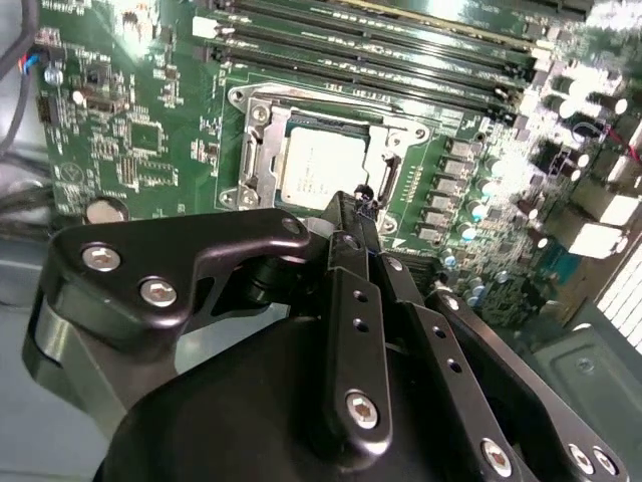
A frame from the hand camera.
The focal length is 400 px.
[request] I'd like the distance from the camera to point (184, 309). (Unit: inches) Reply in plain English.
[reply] Point (184, 309) has a depth from the camera of 3 in.
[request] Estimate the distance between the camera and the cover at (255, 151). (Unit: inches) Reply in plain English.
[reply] The cover at (255, 151) has a depth from the camera of 8 in.
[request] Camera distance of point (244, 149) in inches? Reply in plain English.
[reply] The depth of point (244, 149) is 8 in.
